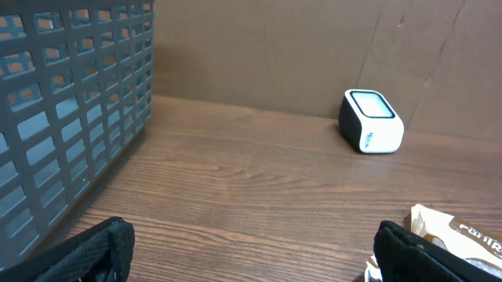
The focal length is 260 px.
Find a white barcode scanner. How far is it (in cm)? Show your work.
Location: (370, 122)
Edge pixels: (339, 121), (401, 121)
Span in pixels = 401 - 339 = 62 px
Real span ≈ 11.6 cm
Depth = focal length · real span / span in pixels = 260 · 11.6 / 62 = 48.6 cm
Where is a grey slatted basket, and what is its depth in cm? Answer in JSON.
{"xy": [77, 54], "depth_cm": 22.2}
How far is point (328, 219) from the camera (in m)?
0.329
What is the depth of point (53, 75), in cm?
19.9
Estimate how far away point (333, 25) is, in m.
0.519
